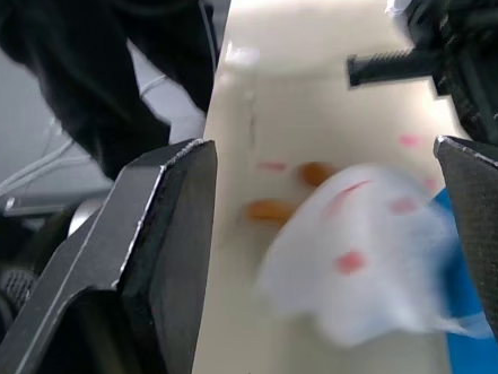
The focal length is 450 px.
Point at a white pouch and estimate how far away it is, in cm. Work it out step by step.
Pixel: (359, 260)
Edges: (363, 165), (375, 337)
Size in the image = √((375 − 363)² + (337 − 165)²) = 172 px
Actual size ≈ 7.4 cm
Depth = focal length × actual size ÷ size in the image = 450 × 7.4 ÷ 172 = 19.4 cm
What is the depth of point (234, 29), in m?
0.345
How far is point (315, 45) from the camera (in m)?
0.322
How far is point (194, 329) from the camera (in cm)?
7.5
